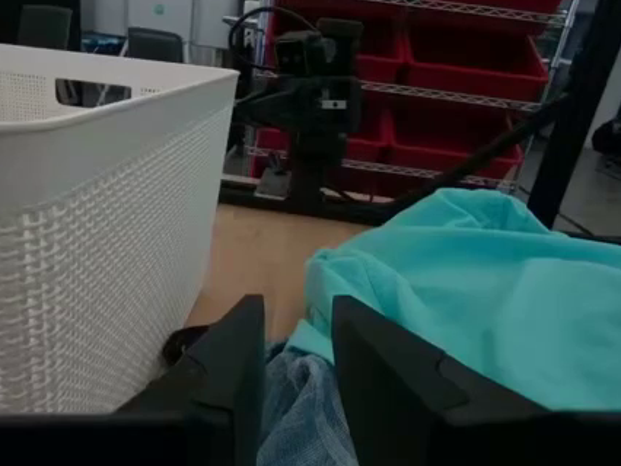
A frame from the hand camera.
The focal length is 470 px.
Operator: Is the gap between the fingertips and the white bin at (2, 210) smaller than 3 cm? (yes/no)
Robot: no
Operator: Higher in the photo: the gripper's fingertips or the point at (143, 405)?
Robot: the gripper's fingertips
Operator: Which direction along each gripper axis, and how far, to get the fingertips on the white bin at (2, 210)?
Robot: 7.3 cm to the left / 2.2 cm up / 1.3 cm forward
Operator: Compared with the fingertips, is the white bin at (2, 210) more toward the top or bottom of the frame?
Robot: top
